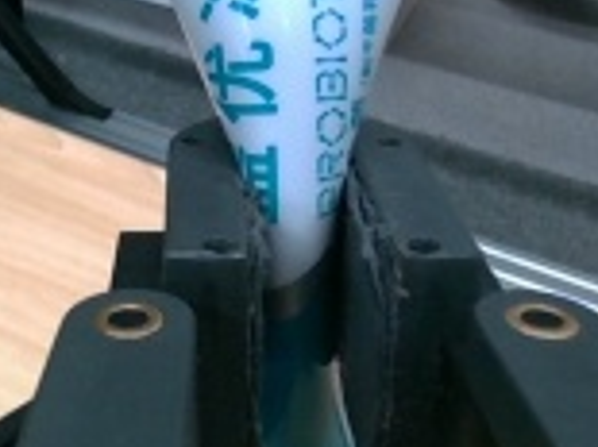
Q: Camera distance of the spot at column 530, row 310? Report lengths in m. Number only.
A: 0.076
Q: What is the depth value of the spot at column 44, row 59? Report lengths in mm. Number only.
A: 1385
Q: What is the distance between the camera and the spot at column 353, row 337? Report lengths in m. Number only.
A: 0.091
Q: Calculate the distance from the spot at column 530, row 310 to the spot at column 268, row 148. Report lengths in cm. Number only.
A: 2.9
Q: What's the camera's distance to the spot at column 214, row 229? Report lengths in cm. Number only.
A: 8.1
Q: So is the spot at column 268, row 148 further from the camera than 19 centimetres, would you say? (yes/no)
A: no
